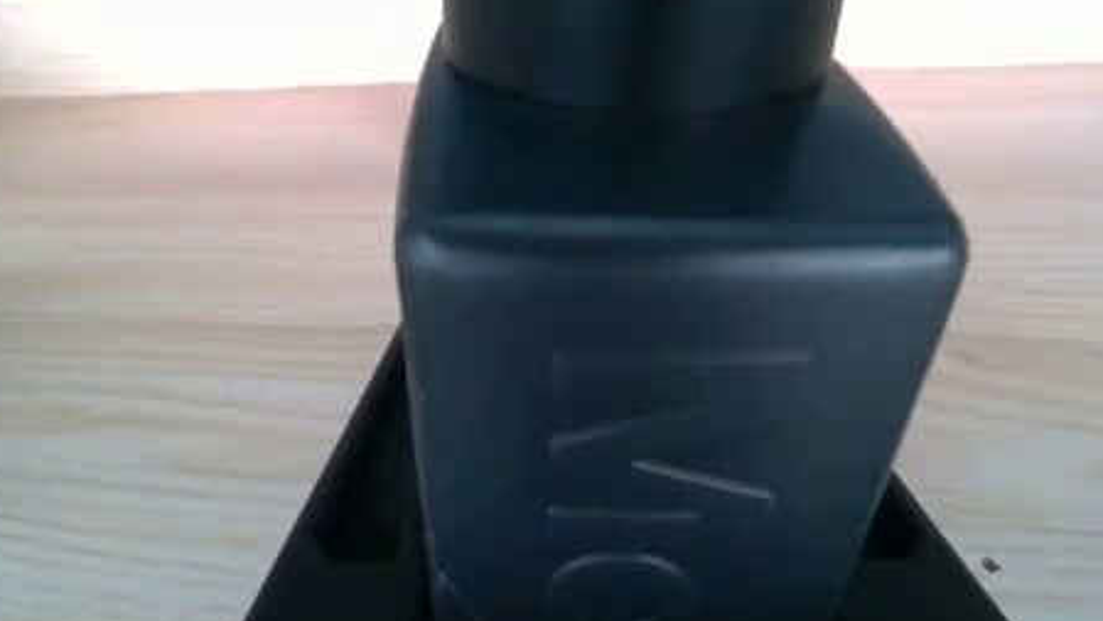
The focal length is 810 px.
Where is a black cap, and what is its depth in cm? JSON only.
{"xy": [622, 8], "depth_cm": 5.6}
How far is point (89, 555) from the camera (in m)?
0.189
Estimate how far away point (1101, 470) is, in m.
0.180
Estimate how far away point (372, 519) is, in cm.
8.5
